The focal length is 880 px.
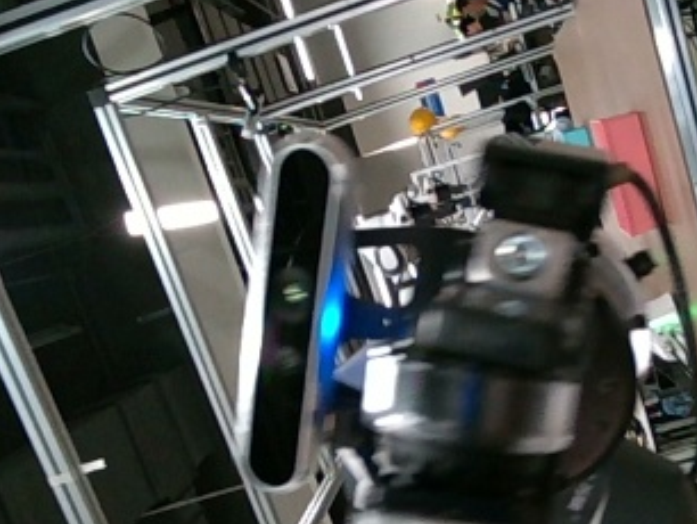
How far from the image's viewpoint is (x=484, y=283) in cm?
26.9

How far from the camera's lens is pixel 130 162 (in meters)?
2.104

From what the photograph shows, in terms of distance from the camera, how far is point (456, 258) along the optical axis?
304mm

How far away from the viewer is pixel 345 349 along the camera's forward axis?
0.990 feet

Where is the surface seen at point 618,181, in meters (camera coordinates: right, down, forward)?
(0.093, -0.028, 0.299)

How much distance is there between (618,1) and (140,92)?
115.0 centimetres

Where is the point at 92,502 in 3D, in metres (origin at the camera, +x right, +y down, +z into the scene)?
(-0.402, 0.383, 1.427)

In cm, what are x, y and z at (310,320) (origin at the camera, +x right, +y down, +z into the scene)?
(-1.2, 2.0, 30.3)

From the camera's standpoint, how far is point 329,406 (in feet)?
0.988

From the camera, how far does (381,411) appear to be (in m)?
0.266

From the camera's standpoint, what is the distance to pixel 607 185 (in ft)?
0.941

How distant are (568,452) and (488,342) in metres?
0.091

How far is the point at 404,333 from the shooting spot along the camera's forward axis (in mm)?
302

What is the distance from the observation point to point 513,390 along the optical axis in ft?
0.830

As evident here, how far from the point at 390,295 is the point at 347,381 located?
0.132ft
